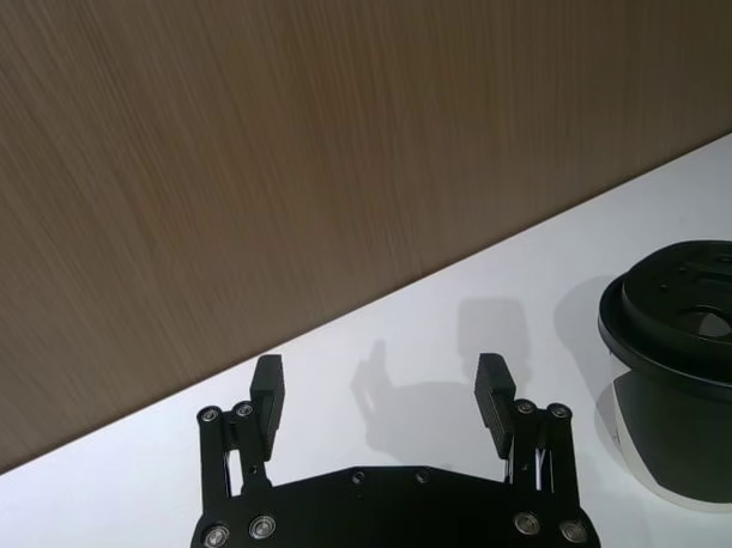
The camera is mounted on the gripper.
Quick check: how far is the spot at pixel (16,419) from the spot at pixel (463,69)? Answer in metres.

approximately 0.443m

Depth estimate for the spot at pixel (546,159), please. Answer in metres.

approximately 0.484m

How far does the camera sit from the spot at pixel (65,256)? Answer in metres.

approximately 0.315m

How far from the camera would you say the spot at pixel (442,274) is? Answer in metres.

approximately 0.468m

